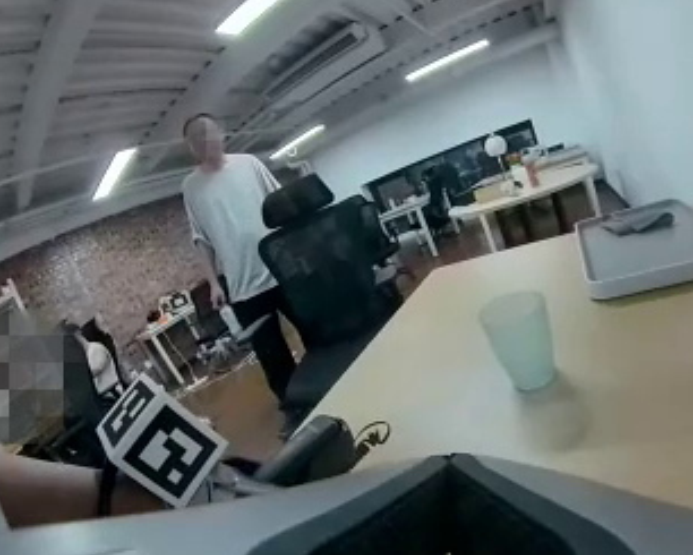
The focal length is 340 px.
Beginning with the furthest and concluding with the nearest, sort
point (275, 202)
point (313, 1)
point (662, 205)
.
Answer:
point (313, 1) > point (275, 202) > point (662, 205)

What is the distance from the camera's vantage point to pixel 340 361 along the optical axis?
1.40 metres

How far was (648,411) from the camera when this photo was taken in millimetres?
211

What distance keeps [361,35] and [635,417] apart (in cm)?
400.2

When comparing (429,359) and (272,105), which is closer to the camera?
(429,359)

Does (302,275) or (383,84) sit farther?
(383,84)

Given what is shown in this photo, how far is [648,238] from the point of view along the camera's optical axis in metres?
0.46

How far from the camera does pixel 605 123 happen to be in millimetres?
2573

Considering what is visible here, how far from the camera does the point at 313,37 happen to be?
353.1 centimetres

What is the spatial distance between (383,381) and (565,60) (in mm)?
5472

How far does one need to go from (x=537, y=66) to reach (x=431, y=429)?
216.97 inches

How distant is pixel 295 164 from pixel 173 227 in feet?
6.86

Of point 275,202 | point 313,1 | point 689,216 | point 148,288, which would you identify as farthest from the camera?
point 148,288

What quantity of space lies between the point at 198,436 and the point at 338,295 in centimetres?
134.6

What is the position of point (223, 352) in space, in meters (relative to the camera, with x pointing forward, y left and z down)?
(4.494, 1.609, 0.934)

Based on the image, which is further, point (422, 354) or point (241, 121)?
point (241, 121)

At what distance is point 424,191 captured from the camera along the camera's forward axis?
469.8 centimetres

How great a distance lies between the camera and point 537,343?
0.31 m

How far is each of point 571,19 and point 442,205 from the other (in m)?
2.78

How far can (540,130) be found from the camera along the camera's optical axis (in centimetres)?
428.6

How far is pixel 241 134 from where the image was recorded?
197.47 inches

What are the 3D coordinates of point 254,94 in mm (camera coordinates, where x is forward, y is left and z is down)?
(4335, 1281, -2340)

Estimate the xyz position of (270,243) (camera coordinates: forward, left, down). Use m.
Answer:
(1.655, 0.355, -0.157)
